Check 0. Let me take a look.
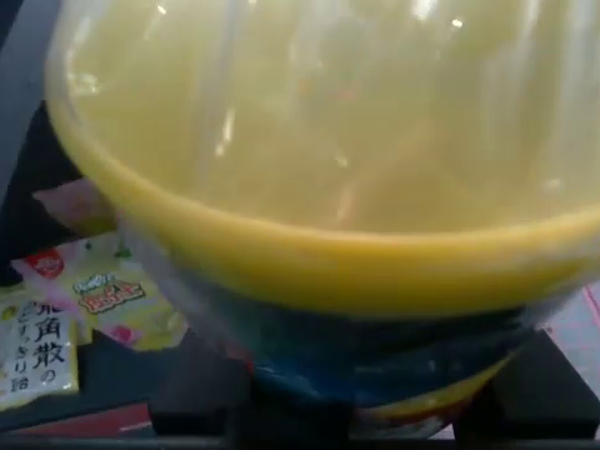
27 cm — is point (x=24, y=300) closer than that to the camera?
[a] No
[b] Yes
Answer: a
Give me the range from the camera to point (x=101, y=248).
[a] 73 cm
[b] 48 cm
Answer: b
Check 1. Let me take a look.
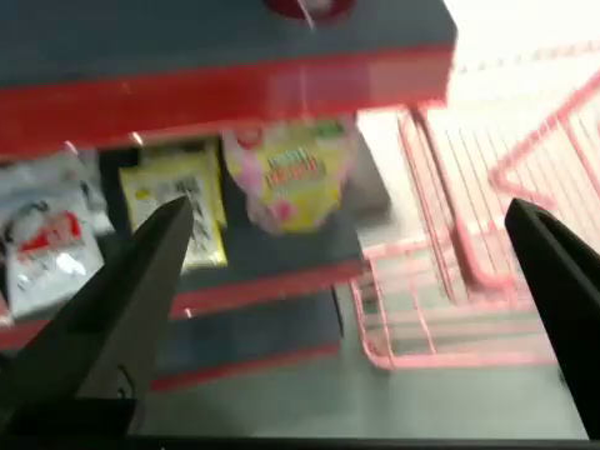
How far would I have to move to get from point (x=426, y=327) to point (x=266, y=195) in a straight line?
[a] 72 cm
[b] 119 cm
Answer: a
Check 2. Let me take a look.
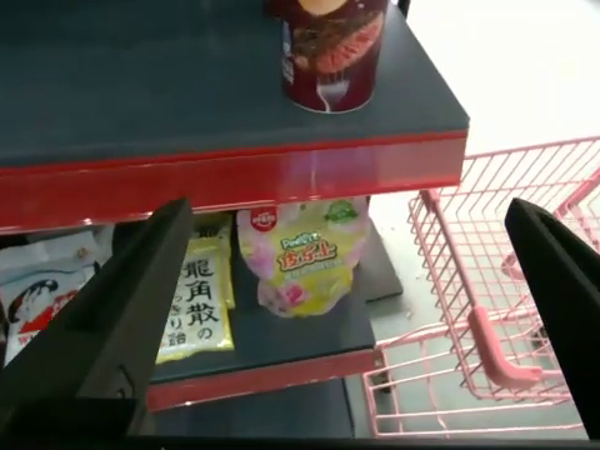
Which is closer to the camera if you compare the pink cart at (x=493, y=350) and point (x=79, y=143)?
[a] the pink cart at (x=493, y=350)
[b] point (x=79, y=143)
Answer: b
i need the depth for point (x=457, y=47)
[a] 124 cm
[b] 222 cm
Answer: b
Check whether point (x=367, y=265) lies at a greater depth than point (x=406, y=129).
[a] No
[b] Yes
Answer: b
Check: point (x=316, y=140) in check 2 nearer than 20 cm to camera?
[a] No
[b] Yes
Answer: a
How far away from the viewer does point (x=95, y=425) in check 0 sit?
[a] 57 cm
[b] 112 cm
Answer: a
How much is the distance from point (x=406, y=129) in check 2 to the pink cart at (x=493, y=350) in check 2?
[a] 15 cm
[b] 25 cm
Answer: b
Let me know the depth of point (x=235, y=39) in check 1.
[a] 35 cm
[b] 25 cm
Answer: b
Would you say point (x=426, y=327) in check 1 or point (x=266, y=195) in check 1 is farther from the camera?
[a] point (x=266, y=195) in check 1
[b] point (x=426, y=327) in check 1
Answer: b
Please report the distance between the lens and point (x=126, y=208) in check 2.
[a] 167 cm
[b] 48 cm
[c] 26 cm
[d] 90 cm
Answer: c
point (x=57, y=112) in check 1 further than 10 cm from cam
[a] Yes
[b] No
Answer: a
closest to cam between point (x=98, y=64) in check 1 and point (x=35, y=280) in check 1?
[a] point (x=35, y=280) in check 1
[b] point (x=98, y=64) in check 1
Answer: b
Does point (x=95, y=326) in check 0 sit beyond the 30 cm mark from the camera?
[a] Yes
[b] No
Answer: a
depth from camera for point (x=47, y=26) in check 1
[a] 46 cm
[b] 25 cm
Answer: b
